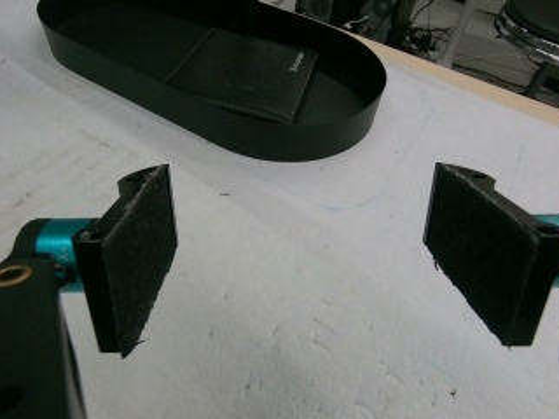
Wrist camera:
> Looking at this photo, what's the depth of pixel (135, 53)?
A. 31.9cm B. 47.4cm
A.
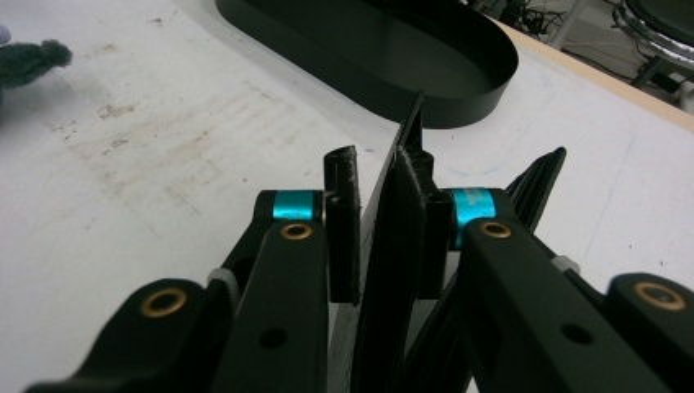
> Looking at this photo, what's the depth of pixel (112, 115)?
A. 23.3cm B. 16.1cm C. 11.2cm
A.
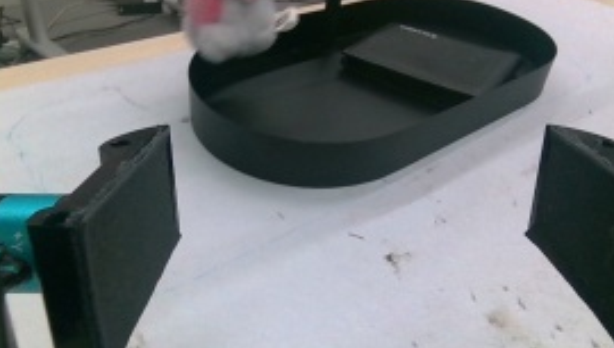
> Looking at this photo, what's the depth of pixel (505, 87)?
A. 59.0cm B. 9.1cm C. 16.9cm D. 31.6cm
D.
